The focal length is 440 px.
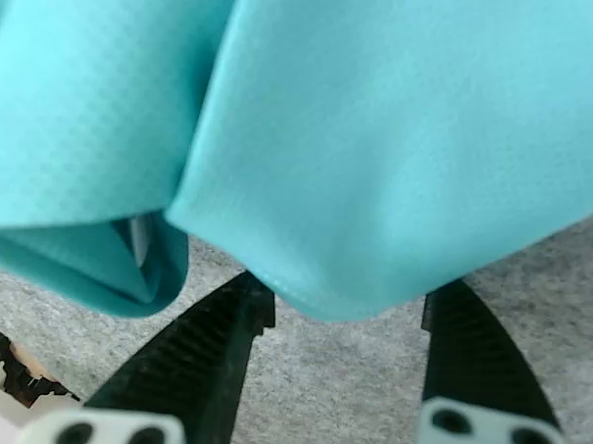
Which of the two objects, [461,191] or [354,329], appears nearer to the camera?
[461,191]

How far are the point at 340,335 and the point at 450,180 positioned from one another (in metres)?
0.083

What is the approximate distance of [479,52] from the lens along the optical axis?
68 mm

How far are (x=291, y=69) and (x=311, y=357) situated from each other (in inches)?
4.73

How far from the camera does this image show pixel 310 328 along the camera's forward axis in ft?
0.501

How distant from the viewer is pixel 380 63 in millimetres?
69

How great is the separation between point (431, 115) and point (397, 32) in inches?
0.61

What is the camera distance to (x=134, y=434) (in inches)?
2.75

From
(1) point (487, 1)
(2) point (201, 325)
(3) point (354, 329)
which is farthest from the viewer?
(3) point (354, 329)

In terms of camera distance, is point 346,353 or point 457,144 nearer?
point 457,144

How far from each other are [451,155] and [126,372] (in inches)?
2.82

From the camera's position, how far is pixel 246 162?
0.070 meters

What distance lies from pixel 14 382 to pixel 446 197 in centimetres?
25.9

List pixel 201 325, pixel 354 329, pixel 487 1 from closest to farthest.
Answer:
pixel 487 1, pixel 201 325, pixel 354 329

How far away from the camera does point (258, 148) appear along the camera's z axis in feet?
0.230

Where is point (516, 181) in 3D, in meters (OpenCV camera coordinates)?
(0.039, -0.007, 0.079)

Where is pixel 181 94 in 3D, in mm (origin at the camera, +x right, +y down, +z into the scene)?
(-17, -19, 66)

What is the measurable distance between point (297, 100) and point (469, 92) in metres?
0.028

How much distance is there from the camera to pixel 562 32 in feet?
0.211

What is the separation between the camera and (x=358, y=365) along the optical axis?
6.10 inches

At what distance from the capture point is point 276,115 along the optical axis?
2.69 inches

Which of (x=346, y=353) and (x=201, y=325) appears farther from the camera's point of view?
(x=346, y=353)

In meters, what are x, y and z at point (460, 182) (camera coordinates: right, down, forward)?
(0.030, -0.007, 0.081)
